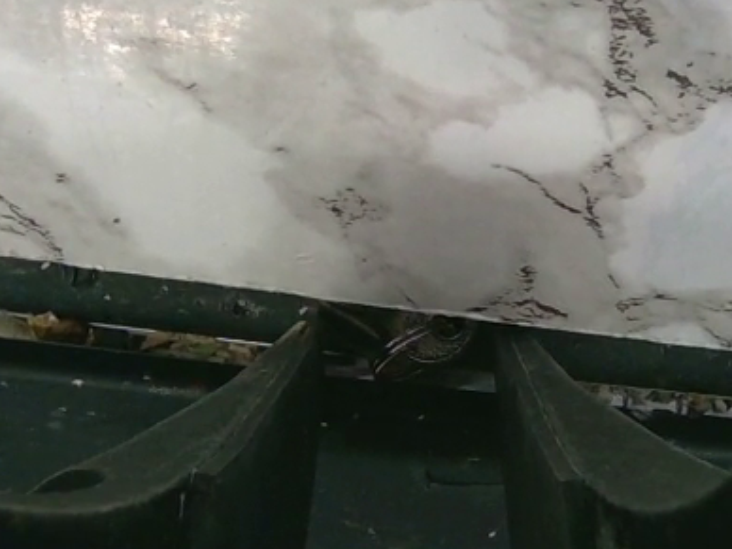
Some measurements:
In this image, is the spot at pixel (466,38) over 18 cm away from the camera? Yes or no?
Answer: No
distance from camera to the spot at pixel (297,129) (centimeters)? Round it. Digits only.
Answer: 12
distance from the spot at pixel (297,129) to the spot at pixel (466,38) (centimeters)? Round it. Digits only.
Answer: 3
Would the spot at pixel (374,527) be more than 30 cm from the camera in this shot? Yes or no?
Answer: No
From where the camera stands, is the spot at pixel (482,344) or the spot at pixel (597,100) closer?
Answer: spot at pixel (597,100)
If I'm looking through this camera, how far away is the spot at pixel (372,117) (centimeters)? Round it. Digits only.
Answer: 12
For this image, determine the depth of the spot at pixel (208,10). Report lengths in centimeters. Round it. Digits only.
Answer: 11
